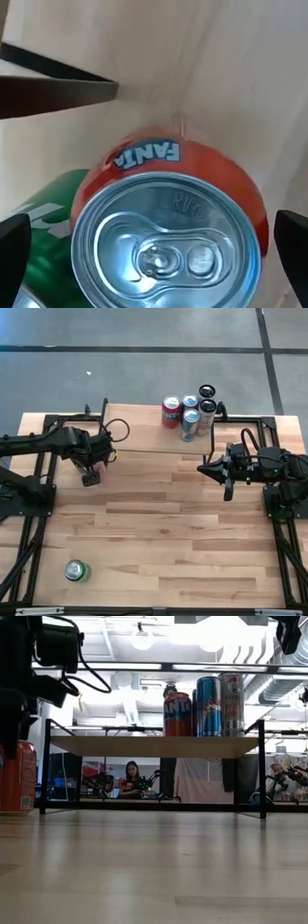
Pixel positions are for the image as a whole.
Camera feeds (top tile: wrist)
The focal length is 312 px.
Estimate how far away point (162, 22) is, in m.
0.180
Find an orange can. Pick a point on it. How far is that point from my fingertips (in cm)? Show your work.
Where the fingertips would meet: at (148, 229), depth ≈ 11.0 cm
Orange can: at (168, 244), depth ≈ 8.4 cm
Ahead = object depth - fingertip depth = 8.4 - 11.0 = -2.6 cm
Right of the fingertips ≈ 0.3 cm
Down from the fingertips ≈ -0.1 cm
Straight-line distance = √(ahead² + right² + down²) = √((-2.6)² + 0.3² + (-0.1)²) = 2.6 cm
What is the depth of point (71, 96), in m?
0.119
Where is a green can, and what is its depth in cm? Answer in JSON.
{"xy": [46, 252], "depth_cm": 10.8}
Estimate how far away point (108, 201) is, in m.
0.085
